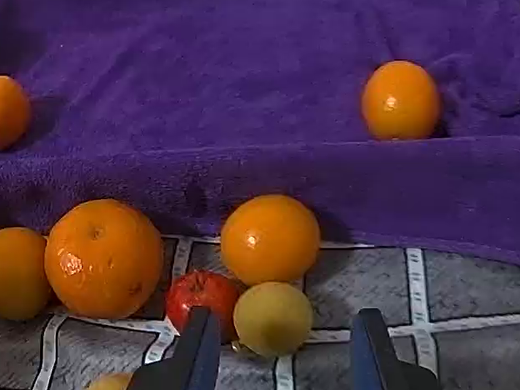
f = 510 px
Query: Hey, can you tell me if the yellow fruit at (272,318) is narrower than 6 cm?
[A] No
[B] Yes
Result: [B] Yes
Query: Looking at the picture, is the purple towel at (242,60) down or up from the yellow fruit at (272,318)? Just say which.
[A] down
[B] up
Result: [B] up
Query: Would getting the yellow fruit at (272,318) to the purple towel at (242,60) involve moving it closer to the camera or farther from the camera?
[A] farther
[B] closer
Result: [A] farther
